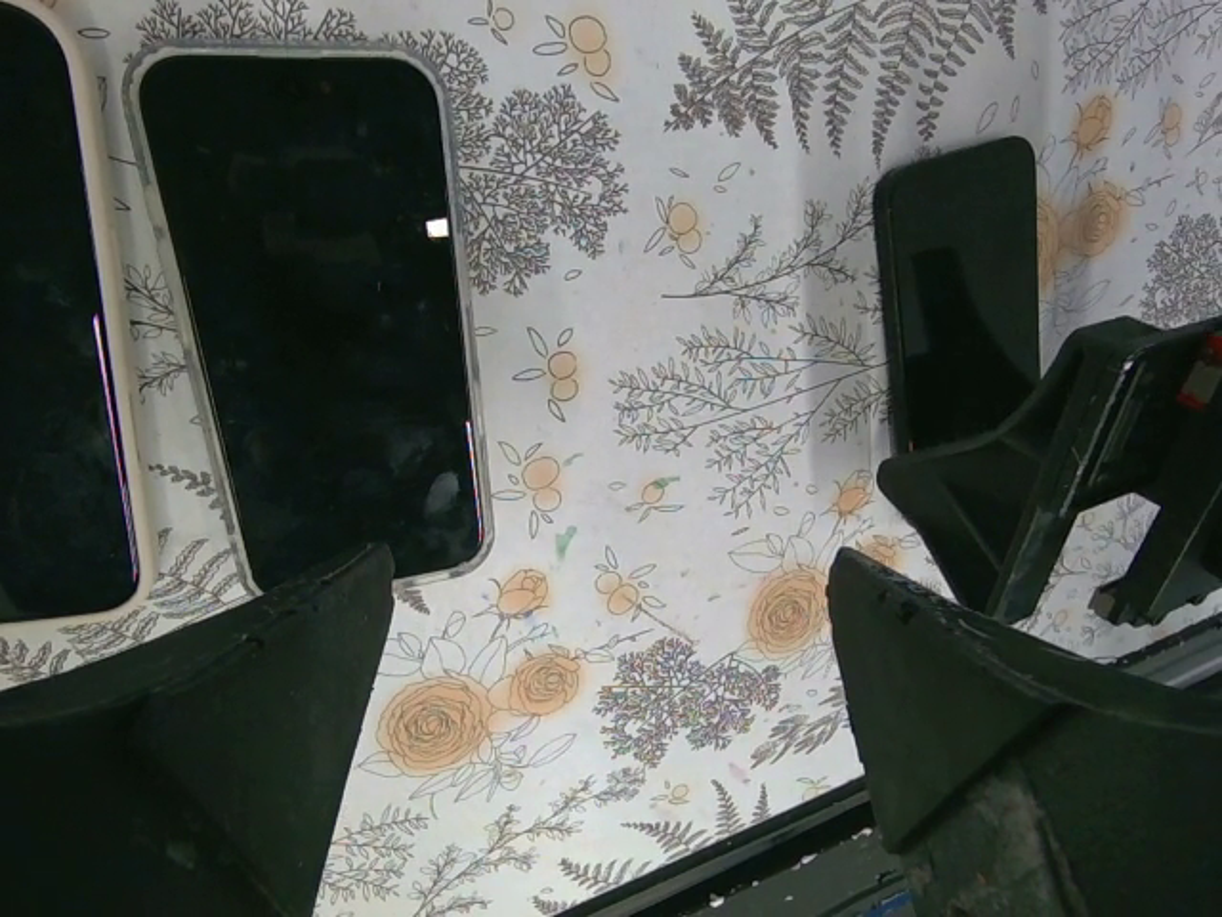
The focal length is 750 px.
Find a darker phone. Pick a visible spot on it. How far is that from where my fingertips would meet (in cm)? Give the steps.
Where the fingertips would meet: pixel (604, 562), depth ≈ 14.9 cm
Darker phone: pixel (69, 562), depth ≈ 19.4 cm
Forward = object depth - fingertip depth = 19.4 - 14.9 = 4.5 cm
Right of the fingertips ≈ -14.1 cm
Down from the fingertips ≈ 0.6 cm
Total distance = sqrt(forward^2 + right^2 + down^2) = sqrt(4.5^2 + (-14.1)^2 + 0.6^2) = 14.8 cm
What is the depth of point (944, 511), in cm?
25.7
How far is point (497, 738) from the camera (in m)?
0.275
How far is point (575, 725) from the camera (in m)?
0.287
